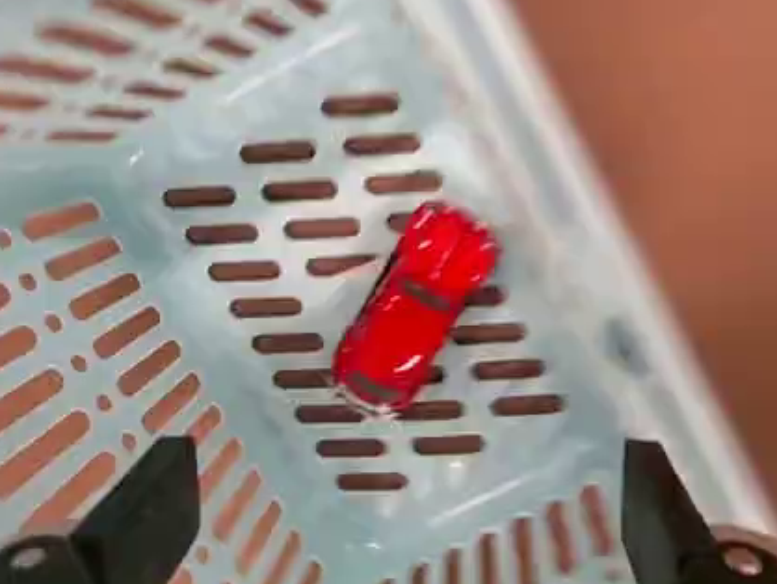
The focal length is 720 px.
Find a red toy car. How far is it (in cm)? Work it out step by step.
Location: (447, 252)
Edges: (360, 405), (468, 213)
Span in pixels = sqrt((468 - 360)**2 + (405 - 213)**2) = 220 px
Actual span ~ 10.3 cm
Depth = focal length * actual span / span in pixels = 720 * 10.3 / 220 = 33.7 cm
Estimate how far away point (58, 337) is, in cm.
30.6
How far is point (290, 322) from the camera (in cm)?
36.1
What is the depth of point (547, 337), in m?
0.351
